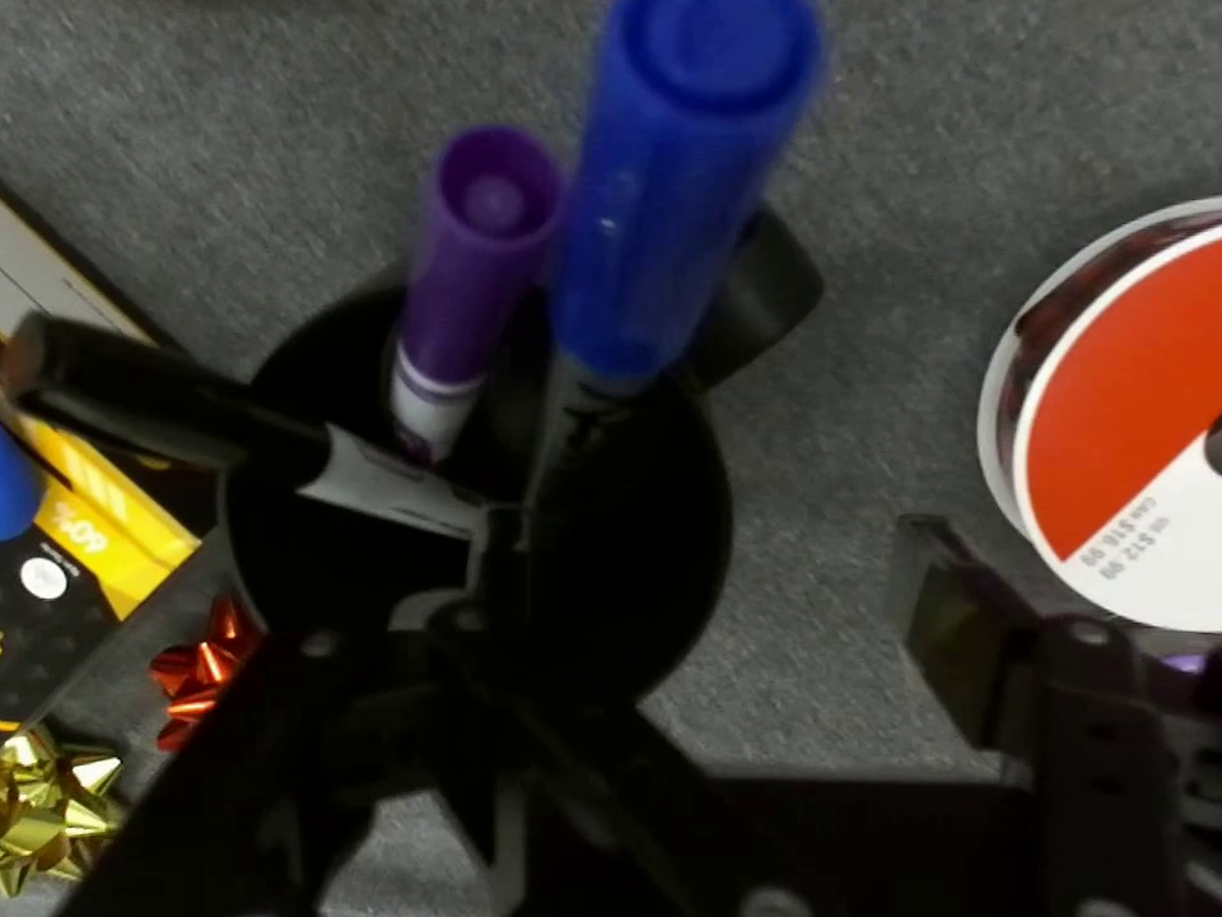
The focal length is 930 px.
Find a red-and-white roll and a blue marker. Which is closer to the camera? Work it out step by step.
Red-and-white roll: pixel (1170, 431), depth: about 20.7 cm
Blue marker: pixel (712, 65), depth: about 6.1 cm
Comparison: 6.1 < 20.7
Answer: blue marker
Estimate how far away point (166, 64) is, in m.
0.227
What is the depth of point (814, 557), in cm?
25.7
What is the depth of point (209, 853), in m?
0.081
